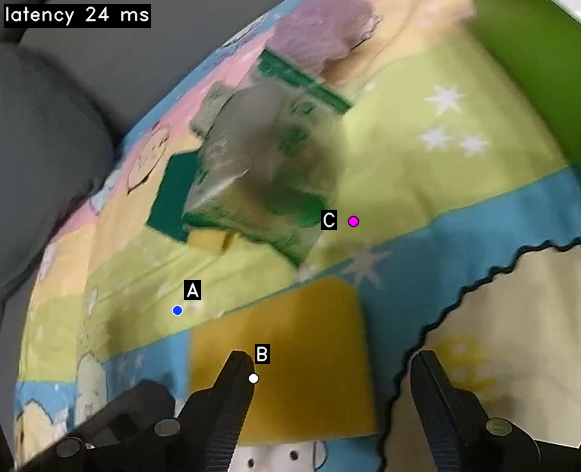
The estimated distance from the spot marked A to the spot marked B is 15 centimeters.
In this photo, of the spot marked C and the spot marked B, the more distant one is the spot marked C.
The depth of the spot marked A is 24 centimeters.
